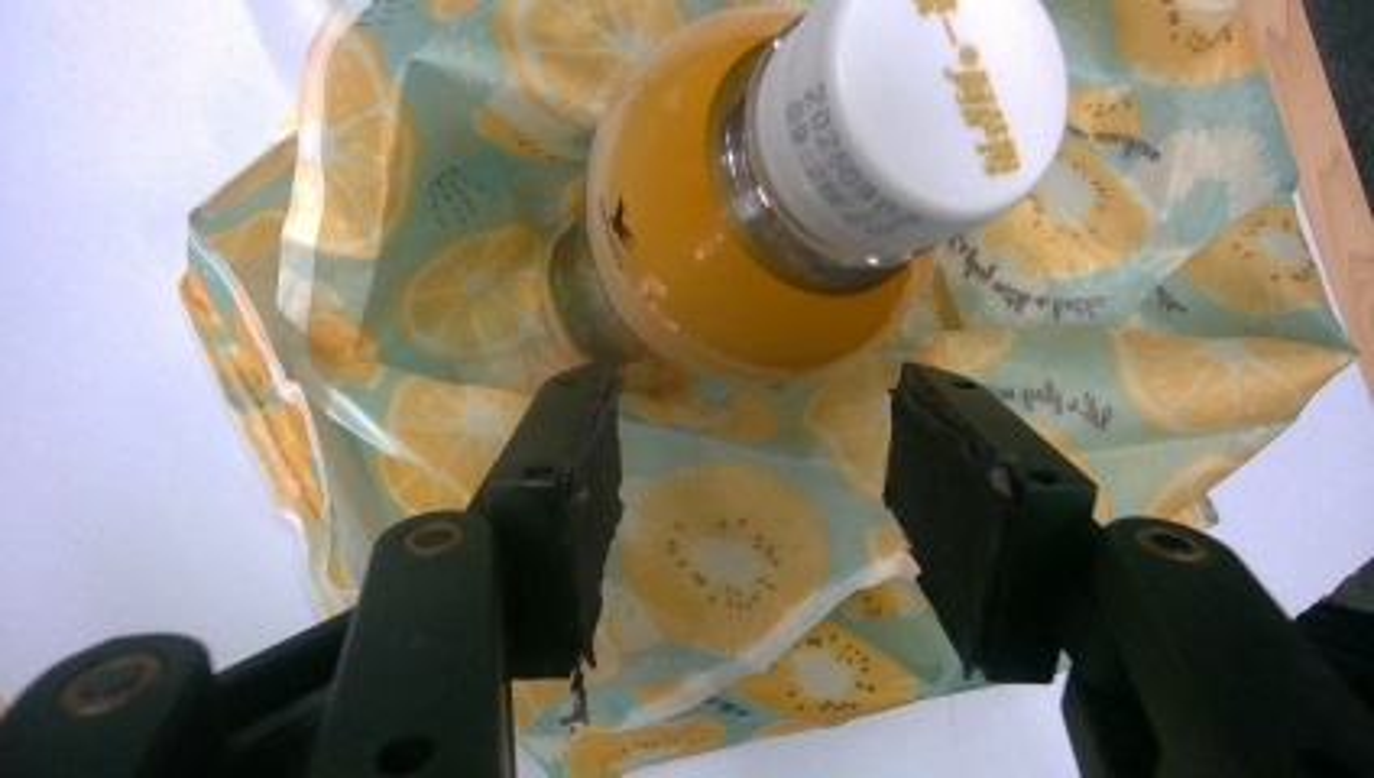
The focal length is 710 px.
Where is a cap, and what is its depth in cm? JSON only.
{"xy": [905, 105], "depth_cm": 7.0}
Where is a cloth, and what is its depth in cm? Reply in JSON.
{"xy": [730, 549], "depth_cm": 16.6}
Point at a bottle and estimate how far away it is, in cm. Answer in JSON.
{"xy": [763, 244], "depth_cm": 9.3}
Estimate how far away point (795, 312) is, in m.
0.103
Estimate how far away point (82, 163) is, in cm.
18.9
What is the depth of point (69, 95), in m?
0.189
